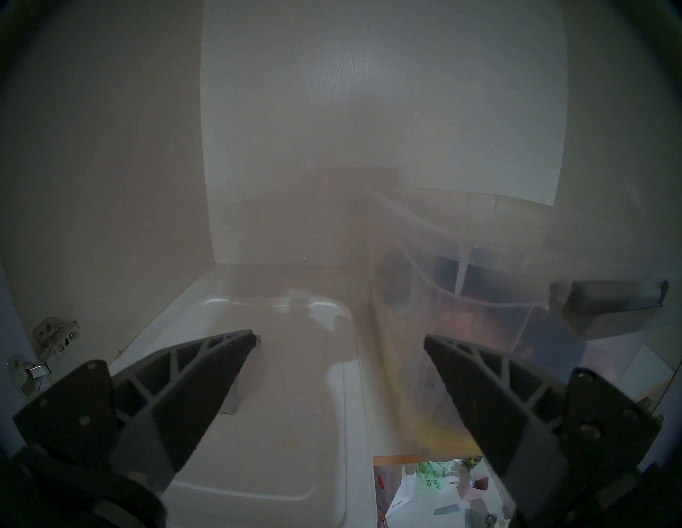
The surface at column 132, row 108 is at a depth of 328 millimetres.
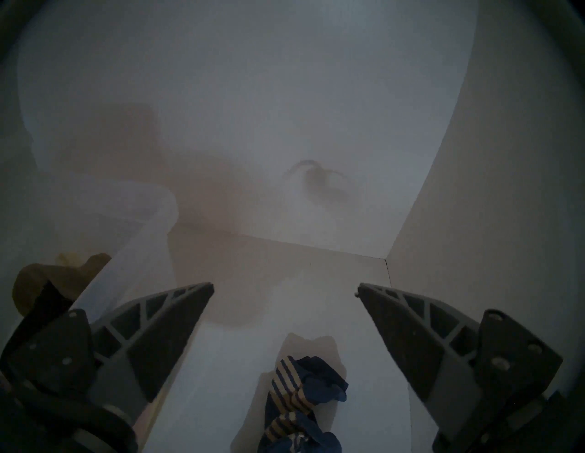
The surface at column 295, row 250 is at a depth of 468 millimetres.
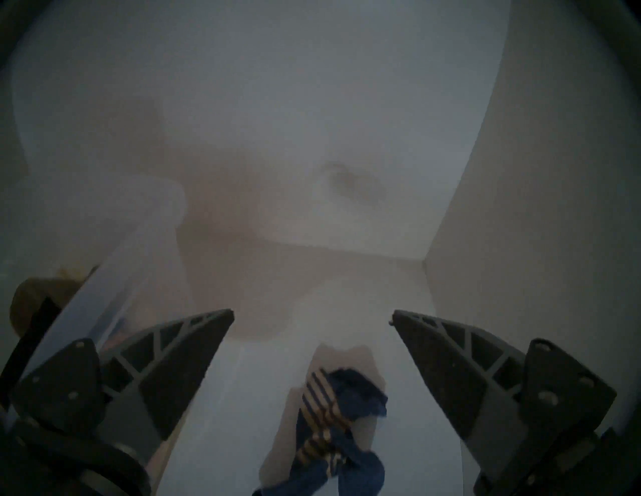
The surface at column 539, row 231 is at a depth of 189 millimetres.
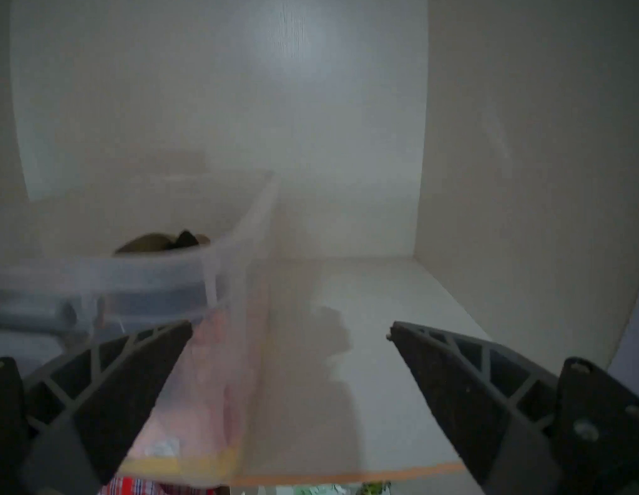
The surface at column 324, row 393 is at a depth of 316 millimetres.
